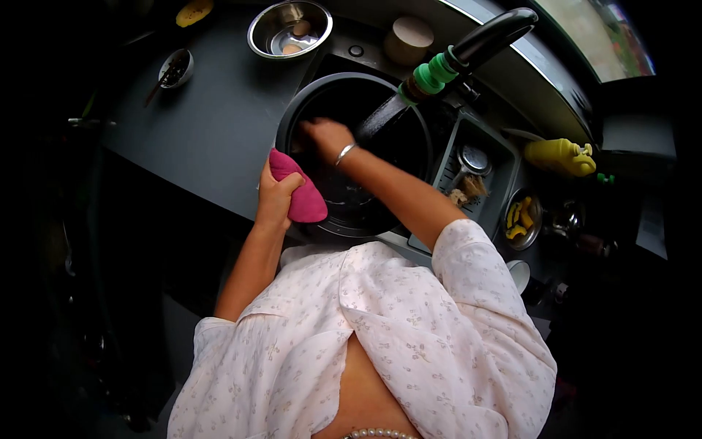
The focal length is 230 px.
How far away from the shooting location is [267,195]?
1.064 ft

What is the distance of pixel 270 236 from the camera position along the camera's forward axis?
0.325 meters

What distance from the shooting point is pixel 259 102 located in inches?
18.54

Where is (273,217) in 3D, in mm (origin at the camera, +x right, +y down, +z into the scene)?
(-99, 2, 323)

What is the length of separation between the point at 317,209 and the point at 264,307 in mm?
185

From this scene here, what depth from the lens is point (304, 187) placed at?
1.173 feet

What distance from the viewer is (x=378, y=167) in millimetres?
359

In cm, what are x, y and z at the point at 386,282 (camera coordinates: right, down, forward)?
(5.1, 7.5, 24.3)

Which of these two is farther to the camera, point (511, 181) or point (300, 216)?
point (511, 181)

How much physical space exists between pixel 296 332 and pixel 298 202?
0.200m

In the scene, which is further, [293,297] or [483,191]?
[483,191]

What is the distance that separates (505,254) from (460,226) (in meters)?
0.431

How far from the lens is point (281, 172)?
0.335m

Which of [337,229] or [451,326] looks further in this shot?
[337,229]

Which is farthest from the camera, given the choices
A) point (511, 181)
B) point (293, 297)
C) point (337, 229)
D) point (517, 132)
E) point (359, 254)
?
point (511, 181)

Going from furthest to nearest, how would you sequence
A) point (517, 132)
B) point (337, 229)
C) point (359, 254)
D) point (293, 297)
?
point (517, 132)
point (337, 229)
point (359, 254)
point (293, 297)

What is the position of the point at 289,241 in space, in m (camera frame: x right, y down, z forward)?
(-0.152, 0.076, 0.650)

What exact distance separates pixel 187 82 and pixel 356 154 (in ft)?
1.878

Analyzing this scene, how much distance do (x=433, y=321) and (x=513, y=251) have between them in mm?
529

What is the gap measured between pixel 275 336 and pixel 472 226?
259 mm

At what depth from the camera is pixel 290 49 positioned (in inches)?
16.78

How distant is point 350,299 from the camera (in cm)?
23.0

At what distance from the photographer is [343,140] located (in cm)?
39.8
